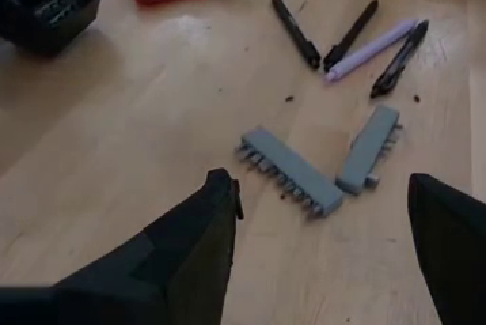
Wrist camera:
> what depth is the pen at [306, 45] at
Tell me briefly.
Close to 40.0 centimetres.
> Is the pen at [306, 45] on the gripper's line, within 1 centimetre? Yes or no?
No.
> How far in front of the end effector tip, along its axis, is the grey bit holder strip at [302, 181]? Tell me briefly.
Roughly 15.3 centimetres ahead of the tips.
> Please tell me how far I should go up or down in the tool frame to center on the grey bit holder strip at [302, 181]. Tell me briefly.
It's 7.9 centimetres down in the gripper's frame.
